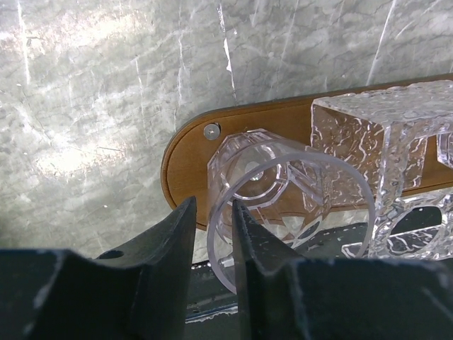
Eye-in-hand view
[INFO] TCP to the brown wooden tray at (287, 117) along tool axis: 79mm
